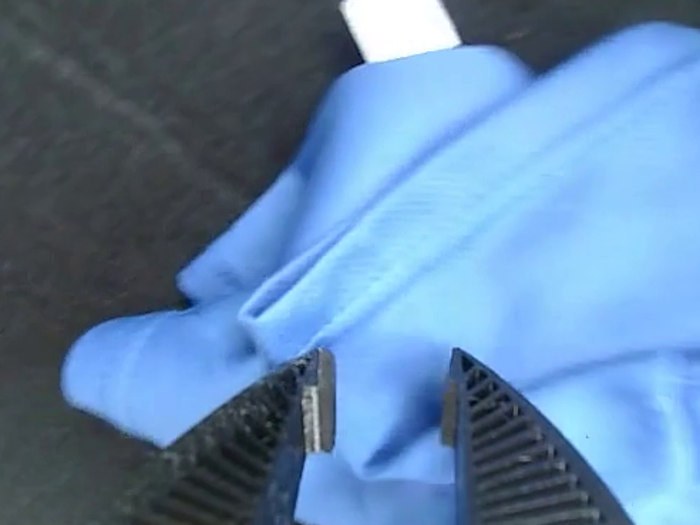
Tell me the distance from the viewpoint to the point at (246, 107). Around 15.2 centimeters
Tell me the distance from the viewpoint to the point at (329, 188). Around 13.1 centimeters
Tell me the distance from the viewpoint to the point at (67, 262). Around 16.5 centimeters
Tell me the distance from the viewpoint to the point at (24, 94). Around 15.4 centimeters
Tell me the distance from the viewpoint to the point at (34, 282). Around 16.7 centimeters
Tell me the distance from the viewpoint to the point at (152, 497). Around 9.0 centimeters
